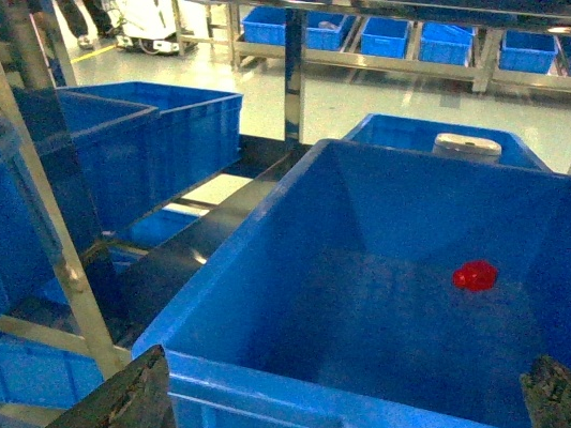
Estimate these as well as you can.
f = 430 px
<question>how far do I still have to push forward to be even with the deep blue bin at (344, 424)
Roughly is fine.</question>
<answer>Estimated 0.06 m.</answer>
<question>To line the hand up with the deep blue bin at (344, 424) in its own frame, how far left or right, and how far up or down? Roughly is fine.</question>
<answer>You'd move 0.01 m right and 0.09 m down.</answer>
